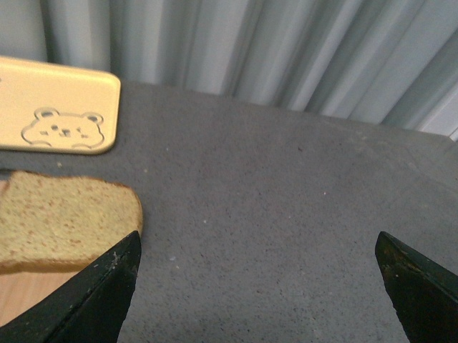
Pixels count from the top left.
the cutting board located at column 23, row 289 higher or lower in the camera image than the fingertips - lower
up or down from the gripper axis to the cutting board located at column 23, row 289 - down
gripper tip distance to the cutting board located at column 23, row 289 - 26.0 cm
